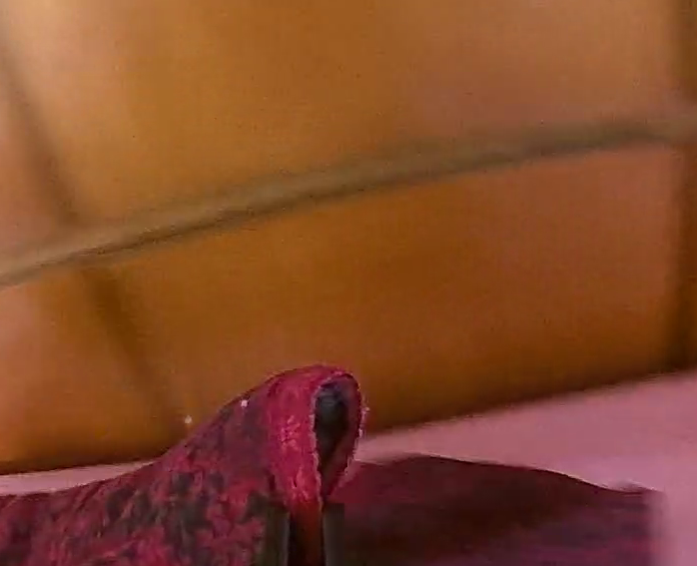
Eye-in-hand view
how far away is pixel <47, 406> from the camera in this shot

Approximately 17.8 in.

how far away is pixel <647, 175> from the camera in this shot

Approximately 15.2 in.

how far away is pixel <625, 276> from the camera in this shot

Approximately 16.4 in.

